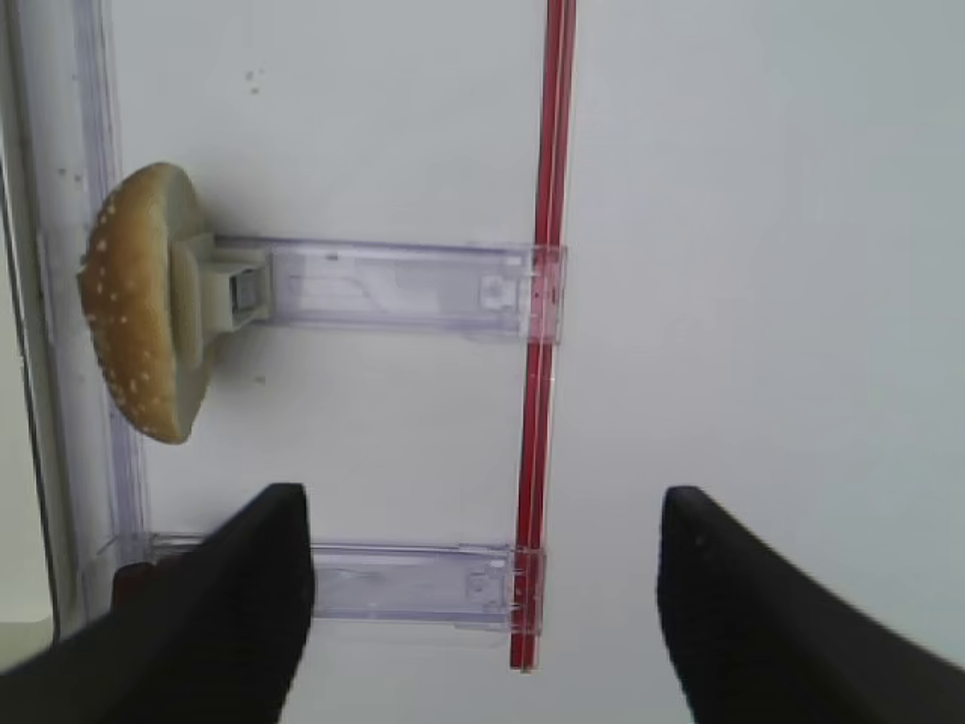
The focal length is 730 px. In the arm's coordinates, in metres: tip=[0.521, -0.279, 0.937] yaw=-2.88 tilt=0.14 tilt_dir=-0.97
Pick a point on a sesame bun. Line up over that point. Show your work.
Sesame bun: at (153, 211)
Going straight down, the gripper lands at: (502, 315)
Offset right in the picture ≈ -0.094 m
Offset up in the picture ≈ 0.044 m
Picture right, in the arm's axes = (cos(yaw), sin(yaw)) = (cos(-2.88), sin(-2.88)) = (-0.966, -0.259)
Picture up, in the arm's axes = (-sin(yaw), cos(yaw)) = (0.259, -0.966)
Move = offset right × picture right + offset up × picture up = -0.094 × (-0.966, -0.259) + 0.044 × (0.259, -0.966) = (0.102, -0.018) m
Target = tip + move = (0.521, -0.279) + (0.102, -0.018) = (0.623, -0.297) m
Distance to move = √(0.102² + (-0.018)²) = 0.104 m
Lined up to begin with (within 0.02 m)? 0.104 ≥ 0.02, so no
